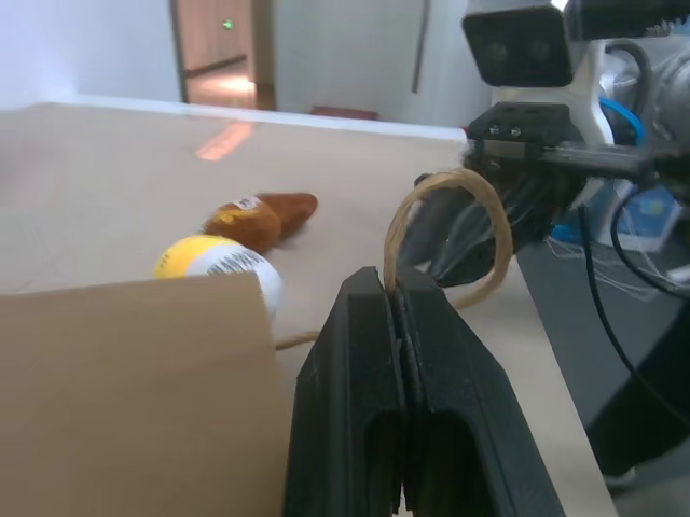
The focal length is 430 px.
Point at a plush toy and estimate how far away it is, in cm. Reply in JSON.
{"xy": [257, 221], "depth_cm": 33.2}
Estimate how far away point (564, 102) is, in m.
0.190
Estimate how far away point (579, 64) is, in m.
0.174
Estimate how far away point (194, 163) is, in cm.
53.1
